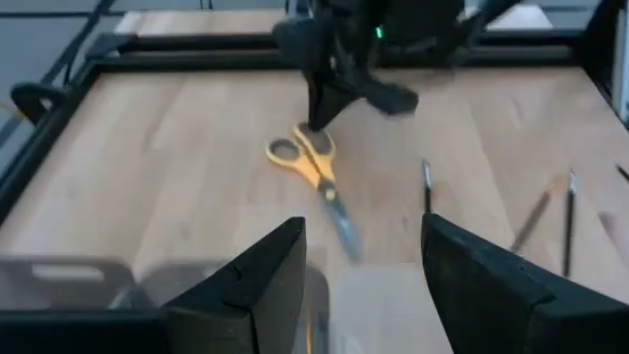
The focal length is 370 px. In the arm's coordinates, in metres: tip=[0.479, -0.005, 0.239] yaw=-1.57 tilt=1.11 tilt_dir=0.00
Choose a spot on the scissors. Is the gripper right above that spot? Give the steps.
Scissors: pixel (303, 153)
Where the gripper would land: below the picture
Error right in the picture ≈ -0.043 m
Error up in the picture ≈ 0.250 m
Picture right, in the arm's axes = (cos(yaw), sin(yaw)) = (cos(-1.57), sin(-1.57)) = (0.001, -1.000)
Picture up, in the arm's axes = (-sin(yaw), cos(yaw)) = (1.000, 0.001)
Move = error right × picture right + error up × picture up = -0.043 × (0.001, -1.000) + 0.250 × (1.000, 0.001) = (0.250, 0.043) m
Target = tip + move = (0.479, -0.005) + (0.250, 0.043) = (0.729, 0.038) m
Length of the move = √(0.250² + 0.043²) = 0.254 m
Lined up (within 0.02 m)? 0.254 ≥ 0.02, so no
